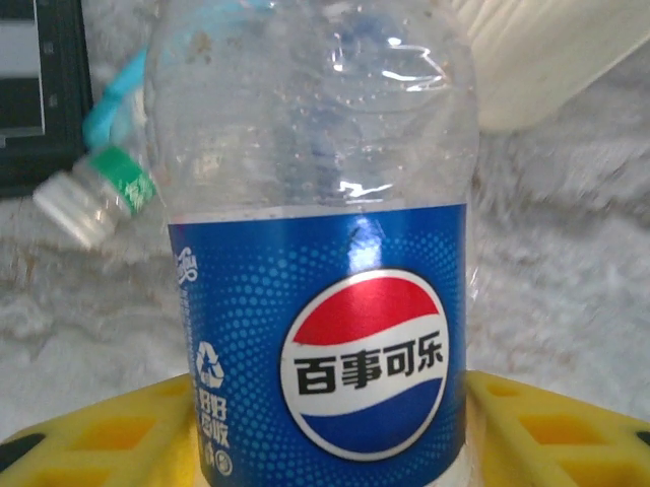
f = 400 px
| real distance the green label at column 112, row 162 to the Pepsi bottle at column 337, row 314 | 8 in |
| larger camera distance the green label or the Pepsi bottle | the green label |
